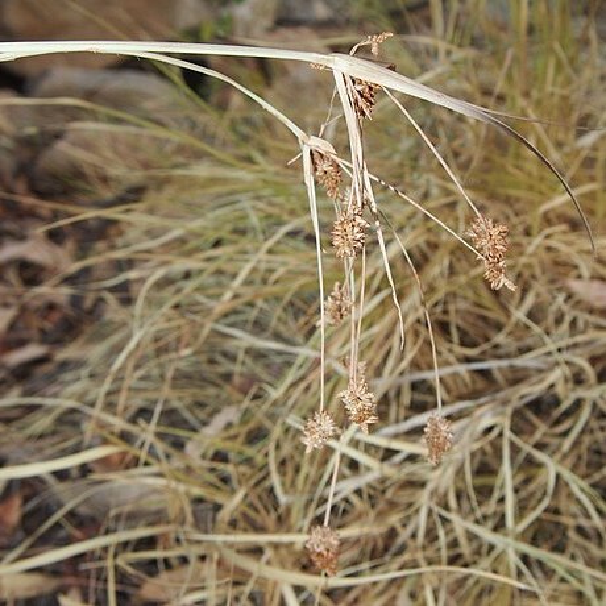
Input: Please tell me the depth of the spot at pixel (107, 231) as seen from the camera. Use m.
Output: 1.3
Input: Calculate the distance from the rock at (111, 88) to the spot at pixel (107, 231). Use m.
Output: 0.2
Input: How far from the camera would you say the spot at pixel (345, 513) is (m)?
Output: 1.0
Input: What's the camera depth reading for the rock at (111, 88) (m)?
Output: 1.5
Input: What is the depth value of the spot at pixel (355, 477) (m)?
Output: 1.0
